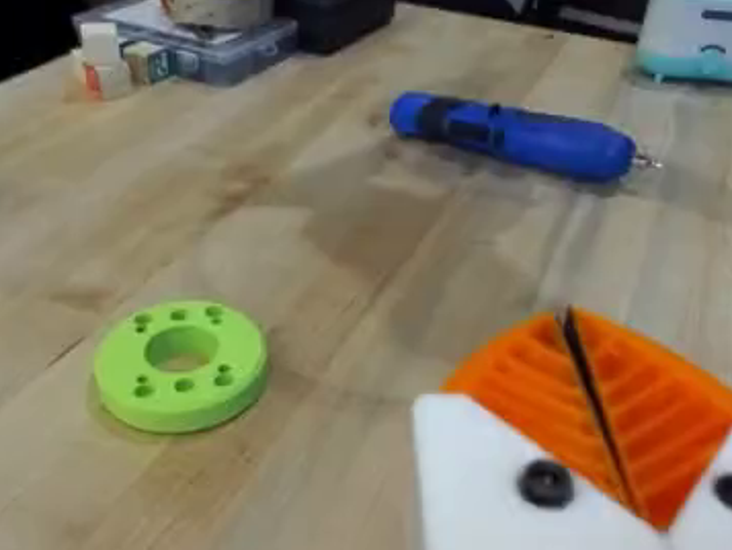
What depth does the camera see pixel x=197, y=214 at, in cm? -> 54.2 cm.
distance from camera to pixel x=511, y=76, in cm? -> 79.7 cm.
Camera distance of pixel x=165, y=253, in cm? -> 49.8 cm.
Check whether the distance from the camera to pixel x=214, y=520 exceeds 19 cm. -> Yes.
